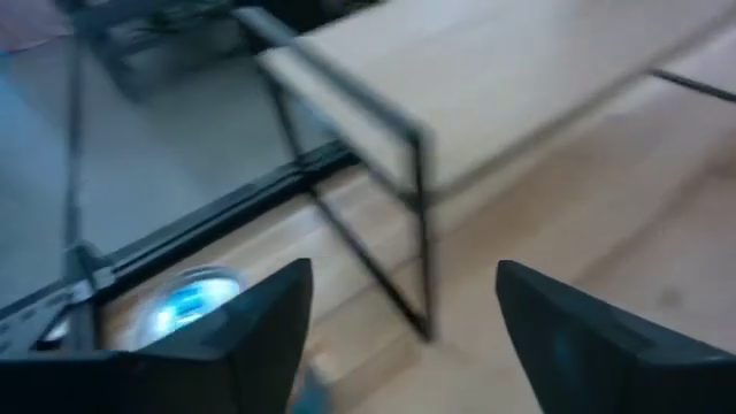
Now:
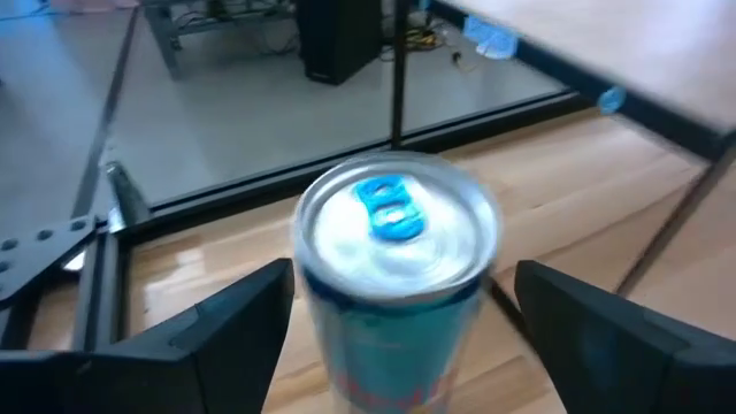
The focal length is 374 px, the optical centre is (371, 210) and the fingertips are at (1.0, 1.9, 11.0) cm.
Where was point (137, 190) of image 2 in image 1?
[99, 258]
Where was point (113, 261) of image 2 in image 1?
[88, 322]
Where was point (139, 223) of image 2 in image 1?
[105, 287]
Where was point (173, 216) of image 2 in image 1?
[133, 272]
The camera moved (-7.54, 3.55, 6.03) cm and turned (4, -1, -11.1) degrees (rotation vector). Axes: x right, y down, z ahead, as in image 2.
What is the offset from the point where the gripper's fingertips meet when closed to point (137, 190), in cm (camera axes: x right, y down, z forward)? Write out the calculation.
Same point in image 1: (99, 258)
Lens distortion: small
With the camera's turn undone = (99, 258) rotated by (-4, 1, 11.1) degrees = (101, 231)
Parallax in y = 231 - 190 = 41 px
Pixels from centre = 231 - 210 = 21 px
Depth = (focal length × move down - pixels from centre × move ahead) / parallax = (374 × 3.55 - 21 × 6.03) / 41 = (1327.7 - 126.63) / 41 = 1201.07 / 41 = 29.3 cm
Right of the camera ≈ -18.5 cm
Down from the camera ≈ -1.6 cm
Offset = (right, down, depth) - fingertips = (-18.5, -1.6, 29.3) - (1.0, 1.9, 11.0) = (-19.5, -3.5, 18.3) cm
If I closed now, would that point be between the fingertips? no
